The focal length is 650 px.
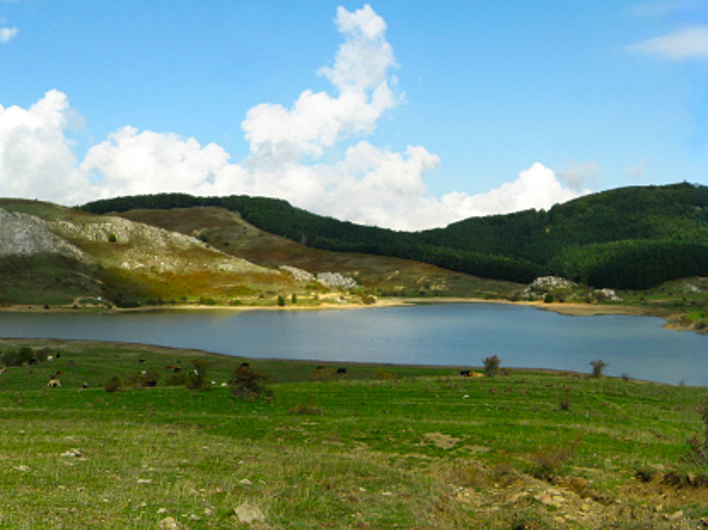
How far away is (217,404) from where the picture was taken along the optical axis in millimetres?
29863

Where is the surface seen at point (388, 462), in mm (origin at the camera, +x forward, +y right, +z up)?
(20008, 1015, -6092)

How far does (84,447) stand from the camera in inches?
746

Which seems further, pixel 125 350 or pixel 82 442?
pixel 125 350

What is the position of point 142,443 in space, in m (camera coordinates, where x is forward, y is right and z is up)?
(20.21, -6.80, -5.78)

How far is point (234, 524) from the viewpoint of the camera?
12254mm

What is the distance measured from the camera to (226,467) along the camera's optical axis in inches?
693

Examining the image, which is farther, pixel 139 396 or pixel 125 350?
pixel 125 350

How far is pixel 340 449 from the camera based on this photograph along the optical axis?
2187 centimetres

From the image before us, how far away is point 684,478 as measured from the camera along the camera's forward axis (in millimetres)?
16841

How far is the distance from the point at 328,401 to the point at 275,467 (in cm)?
1428

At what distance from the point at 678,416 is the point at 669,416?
0.47 m

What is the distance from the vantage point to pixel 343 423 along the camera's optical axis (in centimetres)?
2604

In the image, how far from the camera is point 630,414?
3003 centimetres

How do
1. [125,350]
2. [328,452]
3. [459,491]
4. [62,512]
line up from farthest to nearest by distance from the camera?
[125,350]
[328,452]
[459,491]
[62,512]

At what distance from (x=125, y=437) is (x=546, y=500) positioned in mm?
13289

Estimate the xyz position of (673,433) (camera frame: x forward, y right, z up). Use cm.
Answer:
(2571, 1199, -642)

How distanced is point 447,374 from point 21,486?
154 feet

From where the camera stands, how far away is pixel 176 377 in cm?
3901

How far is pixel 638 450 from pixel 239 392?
17.8m

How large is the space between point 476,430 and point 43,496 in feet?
53.9

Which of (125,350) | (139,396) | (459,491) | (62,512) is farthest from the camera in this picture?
(125,350)
